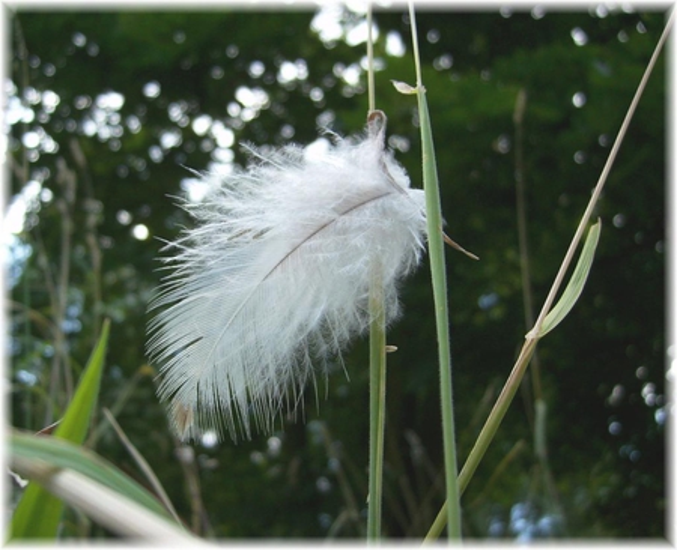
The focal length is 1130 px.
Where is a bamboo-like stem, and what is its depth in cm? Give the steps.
Pixel: (546, 304)
Edges: (434, 538), (673, 11)
Apparent size = √((673 − 434)² + (538 − 11)²) = 579 px
Physical size ≈ 9.0 cm
Depth = focal length × physical size / apparent size = 1130 × 9.0 / 579 = 17.6 cm
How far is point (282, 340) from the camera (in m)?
0.20
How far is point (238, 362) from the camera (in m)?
0.20
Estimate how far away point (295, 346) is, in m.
0.20
